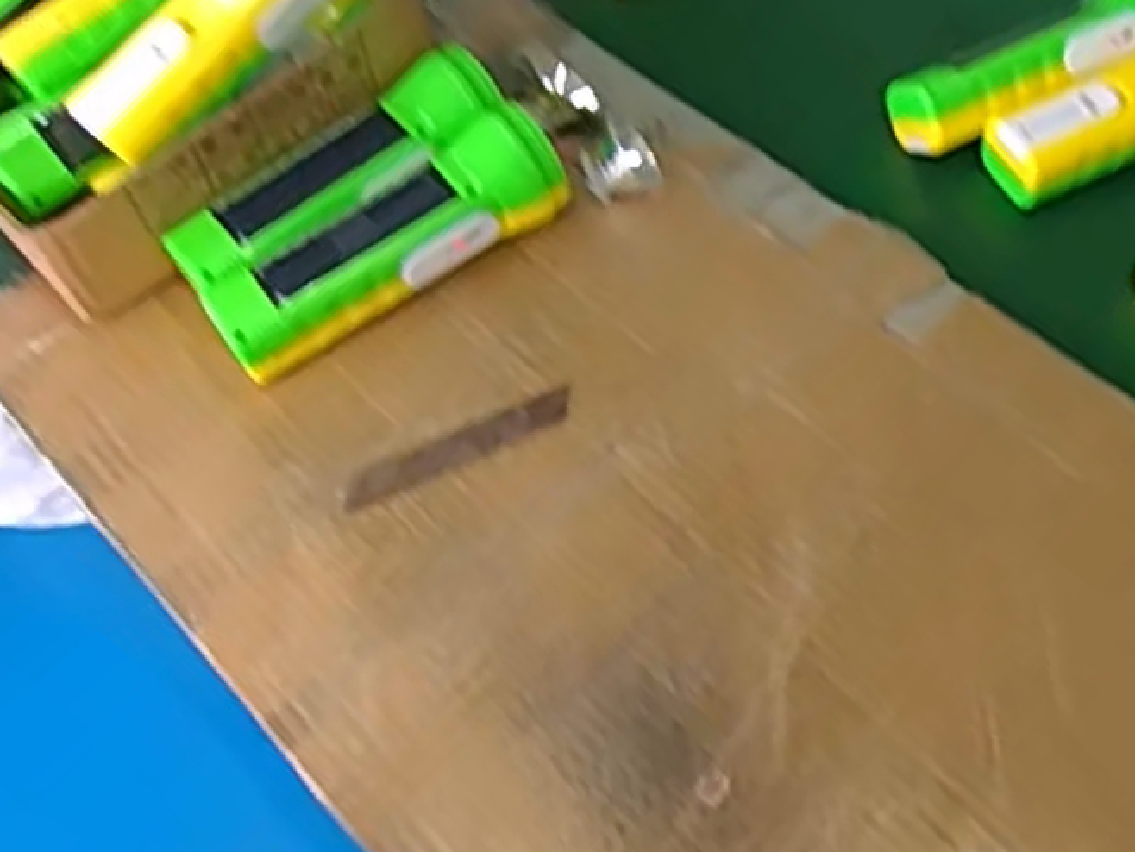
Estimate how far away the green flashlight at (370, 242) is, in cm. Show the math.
Edge pixels: (227, 350), (555, 144)
Physical size ≈ 17.3 cm
Apparent size = √((555 − 227)² + (350 − 144)²) = 387 px
Focal length ≈ 1260 px
Depth = focal length × physical size / apparent size = 1260 × 17.3 / 387 = 56.3 cm
